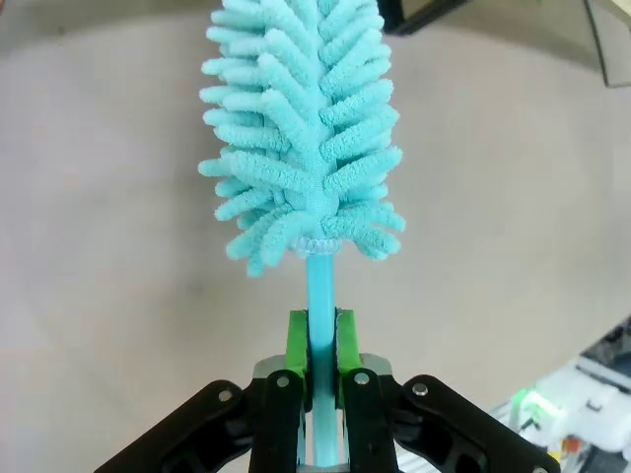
Q1. How much distance separates the camera from pixel (529, 341)? Report lengths in cm. Answer in JSON.
A1. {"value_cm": 37.7}

Q2. How much distance separates the camera from pixel (175, 212)? Report lengths in cm. Answer in JSON.
A2. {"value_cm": 23.8}

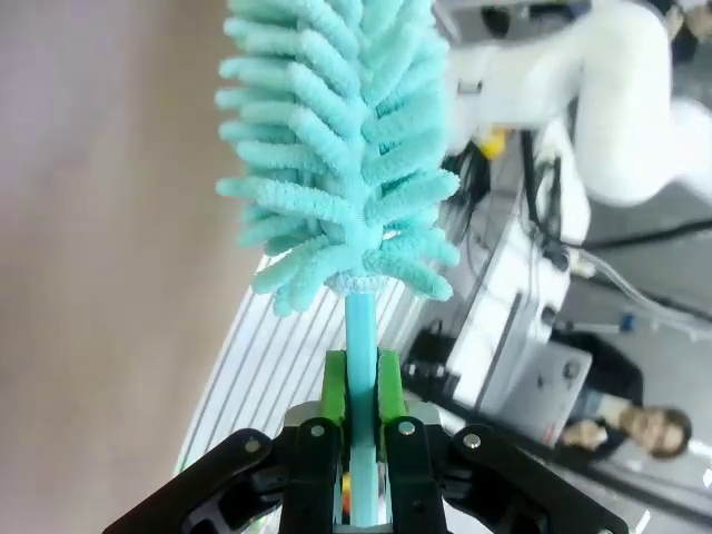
Q3. How much distance separates the camera from pixel (376, 112)? Report lengths in cm. Answer in JSON.
A3. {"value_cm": 10.8}

Q4. How much distance separates the camera from pixel (458, 340)? Report lengths in cm. Answer in JSON.
A4. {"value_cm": 74.7}

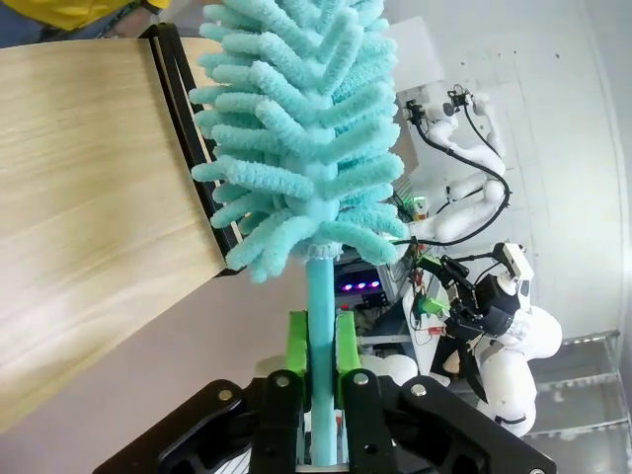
Q5. How much distance separates the camera from pixel (279, 427)? Report lengths in cm. Answer in JSON.
A5. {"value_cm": 8.8}

Q6. How much distance separates the camera from pixel (256, 123)? Report lengths in cm. Answer in JSON.
A6. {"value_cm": 11.1}

